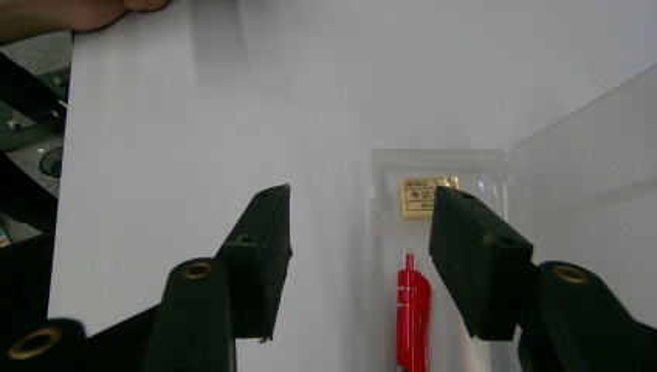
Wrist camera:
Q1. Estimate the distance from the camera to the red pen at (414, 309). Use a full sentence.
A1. The red pen at (414, 309) has a depth from the camera of 15.9cm.

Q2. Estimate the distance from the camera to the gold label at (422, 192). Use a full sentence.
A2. The gold label at (422, 192) has a depth from the camera of 18.0cm.

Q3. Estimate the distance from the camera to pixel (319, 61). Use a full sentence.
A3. Pixel (319, 61) has a depth from the camera of 24.6cm.

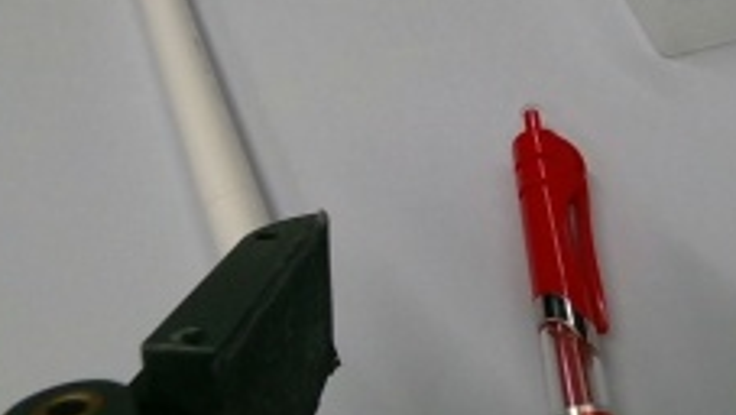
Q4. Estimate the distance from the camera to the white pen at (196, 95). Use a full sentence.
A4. The white pen at (196, 95) has a depth from the camera of 20.0cm.

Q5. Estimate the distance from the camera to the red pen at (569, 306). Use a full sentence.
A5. The red pen at (569, 306) has a depth from the camera of 13.7cm.

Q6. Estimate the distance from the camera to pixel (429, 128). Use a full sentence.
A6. Pixel (429, 128) has a depth from the camera of 18.1cm.

